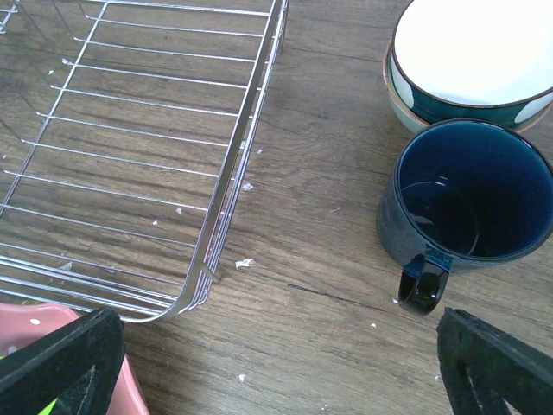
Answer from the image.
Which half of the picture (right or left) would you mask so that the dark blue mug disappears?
right
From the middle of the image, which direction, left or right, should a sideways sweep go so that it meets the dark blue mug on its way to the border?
right
